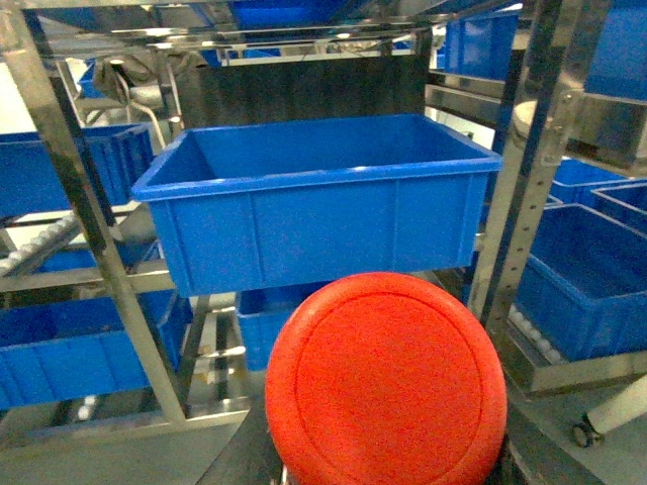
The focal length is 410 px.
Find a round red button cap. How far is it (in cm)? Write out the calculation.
Pixel: (385, 389)
Edges: (267, 378), (502, 378)
Size in pixels = 502 - 267 = 235 px
True size ≈ 3.9 cm
Distance = focal length × true size / size in pixels = 410 × 3.9 / 235 = 6.8 cm
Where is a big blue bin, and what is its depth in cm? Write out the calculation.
Pixel: (295, 202)
Edges: (153, 216), (484, 186)
Size in pixels = √((484 - 153)² + (216 - 186)²) = 332 px
True size ≈ 43.4 cm
Distance = focal length × true size / size in pixels = 410 × 43.4 / 332 = 53.6 cm
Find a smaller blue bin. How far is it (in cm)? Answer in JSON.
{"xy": [605, 305], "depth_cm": 79.8}
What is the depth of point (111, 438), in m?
0.89
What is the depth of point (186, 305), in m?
1.12
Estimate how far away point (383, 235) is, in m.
0.56
